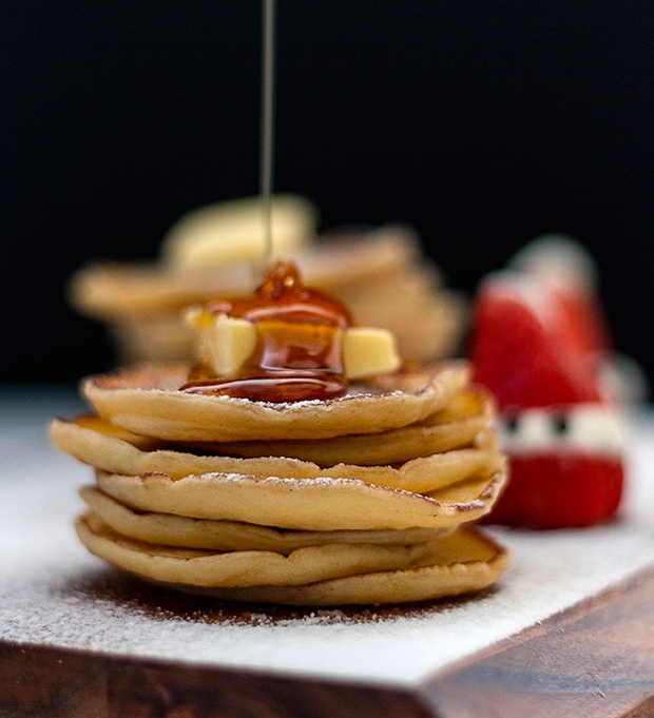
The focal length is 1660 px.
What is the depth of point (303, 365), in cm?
28.2
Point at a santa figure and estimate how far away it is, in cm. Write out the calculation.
Location: (551, 392)
Endpoints: (536, 243), (572, 525)
Size in the image = √((572 - 536)² + (525 - 243)²) = 284 px
Actual size ≈ 6.3 cm
Distance from the camera = focal length · actual size / size in the image = 1660 · 6.3 / 284 = 36.8 cm
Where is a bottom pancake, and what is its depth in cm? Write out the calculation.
Location: (305, 564)
Endpoints: (83, 542), (501, 570)
Size in the image = √((501 - 83)² + (570 - 542)²) = 419 px
Actual size ≈ 6.8 cm
Distance from the camera = focal length · actual size / size in the image = 1660 · 6.8 / 419 = 26.9 cm
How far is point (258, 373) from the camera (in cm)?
27.9
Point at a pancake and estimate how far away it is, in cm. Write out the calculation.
Location: (187, 464)
Endpoints: (54, 442), (494, 464)
Size in the image = √((494 - 54)² + (464 - 442)²) = 441 px
Actual size ≈ 7.3 cm
Distance from the camera = focal length · actual size / size in the image = 1660 · 7.3 / 441 = 27.5 cm
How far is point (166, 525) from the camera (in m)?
0.271
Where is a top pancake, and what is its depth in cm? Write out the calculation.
Location: (260, 419)
Endpoints: (95, 406), (465, 384)
Size in the image = √((465 - 95)² + (406 - 384)²) = 371 px
Actual size ≈ 6.1 cm
Distance from the camera = focal length · actual size / size in the image = 1660 · 6.1 / 371 = 27.3 cm
